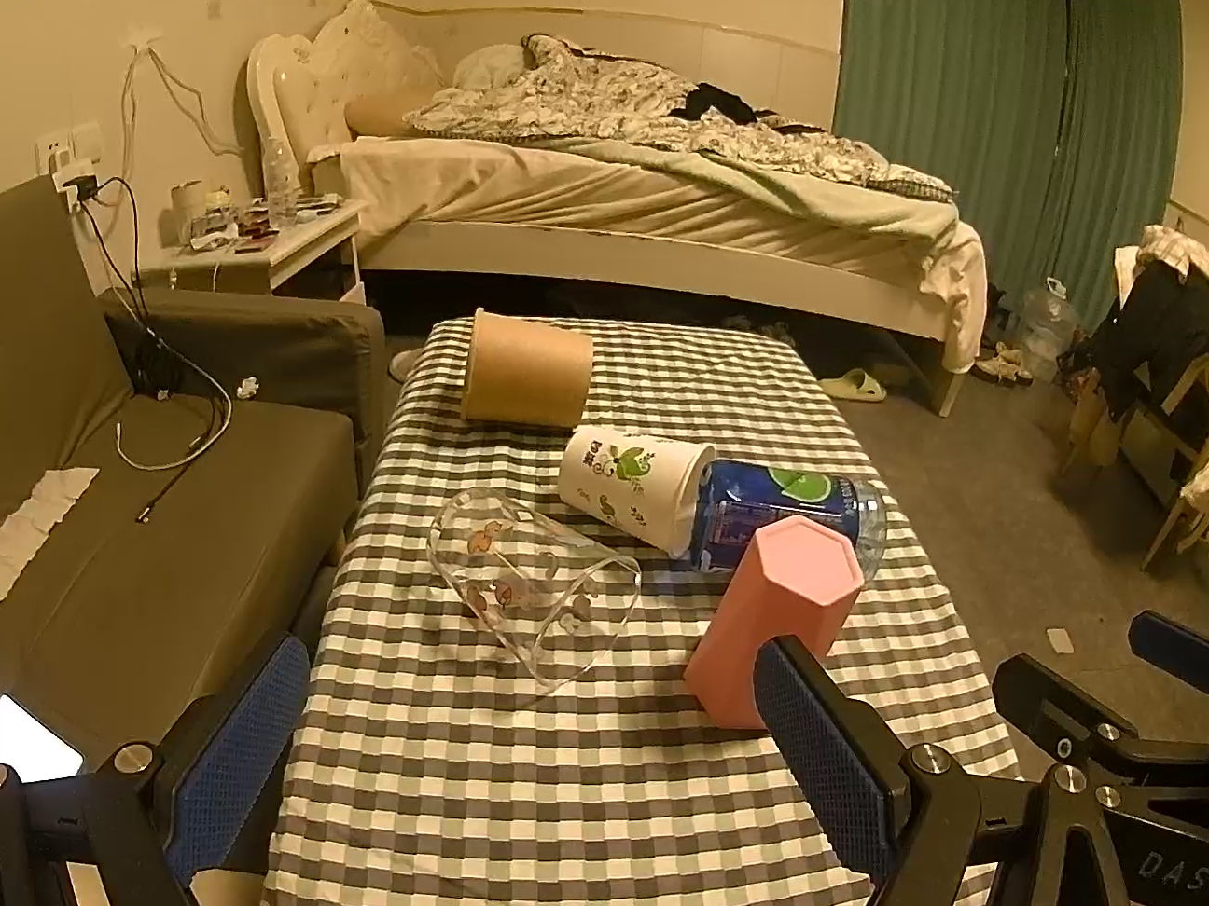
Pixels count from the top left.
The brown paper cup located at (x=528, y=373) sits 39.6 centimetres from the camera.
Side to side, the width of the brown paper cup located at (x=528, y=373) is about 8.6 centimetres.
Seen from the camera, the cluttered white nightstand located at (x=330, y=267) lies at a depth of 135.4 centimetres.
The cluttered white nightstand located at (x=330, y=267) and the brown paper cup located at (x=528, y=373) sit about 118.6 centimetres from each other.
